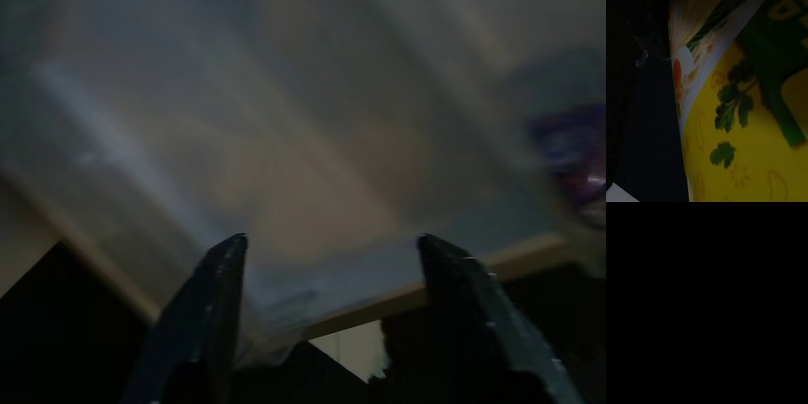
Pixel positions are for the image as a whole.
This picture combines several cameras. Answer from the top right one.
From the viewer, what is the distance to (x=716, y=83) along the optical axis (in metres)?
0.061

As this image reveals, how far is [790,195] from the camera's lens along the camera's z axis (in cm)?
5.4

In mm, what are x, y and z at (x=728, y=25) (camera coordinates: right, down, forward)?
(5, -18, 61)

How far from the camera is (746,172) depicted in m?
0.060

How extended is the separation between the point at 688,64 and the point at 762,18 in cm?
2.2

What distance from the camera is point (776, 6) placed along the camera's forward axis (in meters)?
0.058

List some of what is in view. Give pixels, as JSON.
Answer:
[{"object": "yellow-and-green cup", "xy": [798, 121]}]

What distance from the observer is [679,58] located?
0.073 m

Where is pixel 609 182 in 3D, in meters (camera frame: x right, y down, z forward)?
(-0.240, 0.199, 0.667)

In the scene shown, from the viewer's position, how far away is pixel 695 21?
70 millimetres

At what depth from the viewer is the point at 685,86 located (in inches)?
2.69

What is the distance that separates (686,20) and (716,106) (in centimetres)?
2.8

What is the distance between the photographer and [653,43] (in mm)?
86
